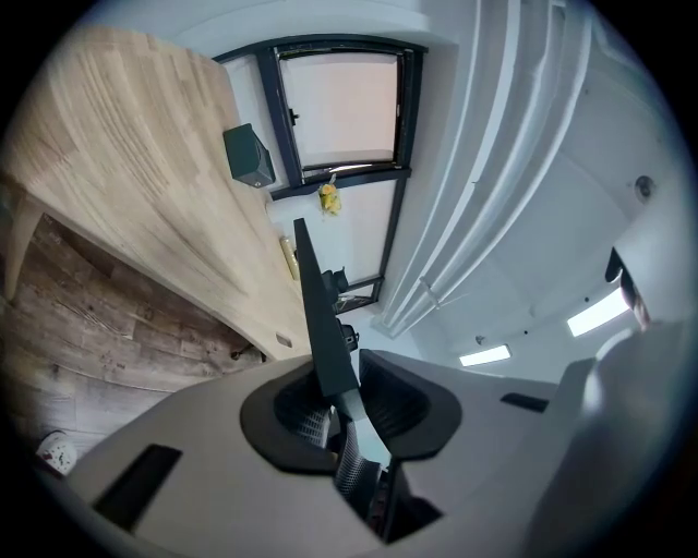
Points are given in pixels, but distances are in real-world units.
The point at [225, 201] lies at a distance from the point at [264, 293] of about 25.0 centimeters.
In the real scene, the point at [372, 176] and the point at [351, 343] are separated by 162.8 centimeters, point to point.
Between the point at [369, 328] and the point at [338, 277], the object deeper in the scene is the point at [369, 328].
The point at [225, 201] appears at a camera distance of 30.0 centimeters.
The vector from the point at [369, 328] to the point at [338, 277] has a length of 219.0 centimeters.
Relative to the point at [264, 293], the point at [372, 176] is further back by 70.5 centimeters.
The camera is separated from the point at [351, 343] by 173.3 centimeters.
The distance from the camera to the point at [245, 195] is 43.5 centimeters.
